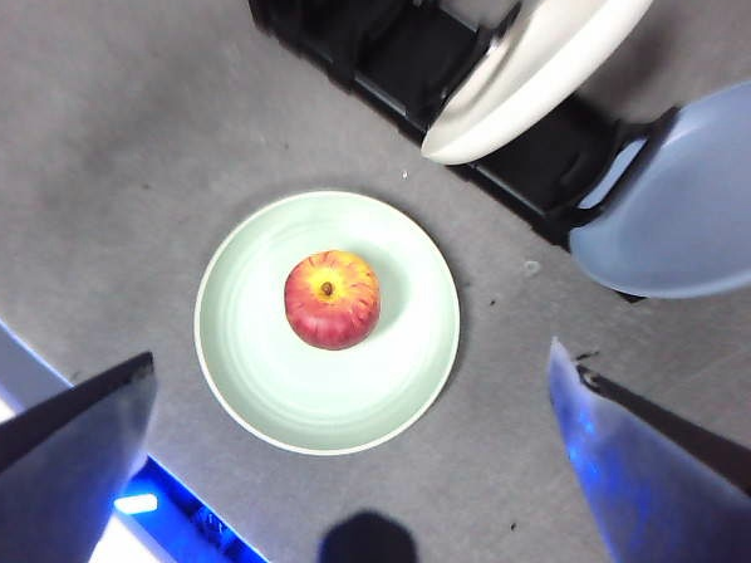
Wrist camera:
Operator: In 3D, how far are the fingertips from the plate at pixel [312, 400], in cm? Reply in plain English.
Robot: Distance from the claw tips to the plate at pixel [312, 400] is estimated at 30.8 centimeters.
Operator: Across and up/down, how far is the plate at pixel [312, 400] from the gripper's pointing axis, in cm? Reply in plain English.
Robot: The alignment correction needed for the plate at pixel [312, 400] in the tool frame is 3.5 centimeters left and 18.2 centimeters down.
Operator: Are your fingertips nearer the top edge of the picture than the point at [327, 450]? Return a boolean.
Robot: True.
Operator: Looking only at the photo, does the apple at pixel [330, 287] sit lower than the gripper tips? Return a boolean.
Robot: False.
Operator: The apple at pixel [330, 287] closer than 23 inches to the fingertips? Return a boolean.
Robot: true
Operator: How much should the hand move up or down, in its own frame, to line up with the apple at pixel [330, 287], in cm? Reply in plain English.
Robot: The gripper's vertical error to the apple at pixel [330, 287], expressed in its own frame, is 8.5 centimeters down.
